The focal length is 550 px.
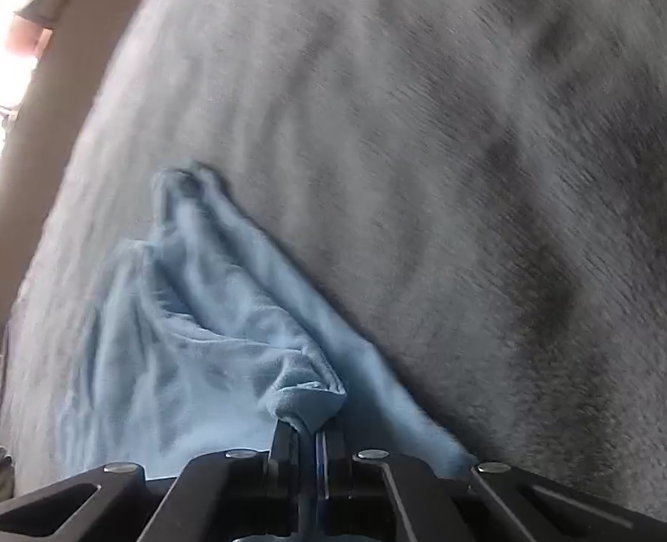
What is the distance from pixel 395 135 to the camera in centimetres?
20.3

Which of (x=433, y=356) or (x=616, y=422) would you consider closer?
(x=616, y=422)

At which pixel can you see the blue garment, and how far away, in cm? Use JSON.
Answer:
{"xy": [194, 336], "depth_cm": 22.8}

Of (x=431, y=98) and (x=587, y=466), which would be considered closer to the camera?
(x=587, y=466)

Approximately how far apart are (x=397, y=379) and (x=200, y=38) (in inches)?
15.47

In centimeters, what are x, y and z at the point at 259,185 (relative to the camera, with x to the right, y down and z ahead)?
(-3.7, -4.3, 27.6)

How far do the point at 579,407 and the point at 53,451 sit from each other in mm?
520

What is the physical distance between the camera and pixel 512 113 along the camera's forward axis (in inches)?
6.36

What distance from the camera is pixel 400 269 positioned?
18.2 cm

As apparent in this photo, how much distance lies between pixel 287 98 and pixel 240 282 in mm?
105

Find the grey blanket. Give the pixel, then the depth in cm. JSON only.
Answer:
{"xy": [572, 157], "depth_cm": 14.1}

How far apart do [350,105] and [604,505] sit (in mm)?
196

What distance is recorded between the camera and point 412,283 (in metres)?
0.176

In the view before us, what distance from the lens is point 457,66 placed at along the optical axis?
0.613ft

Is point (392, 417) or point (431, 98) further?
point (431, 98)

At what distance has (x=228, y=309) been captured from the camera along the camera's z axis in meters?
0.237

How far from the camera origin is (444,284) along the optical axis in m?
0.166

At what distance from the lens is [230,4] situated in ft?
1.363

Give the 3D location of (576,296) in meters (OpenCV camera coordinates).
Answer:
(0.061, 0.006, 0.131)
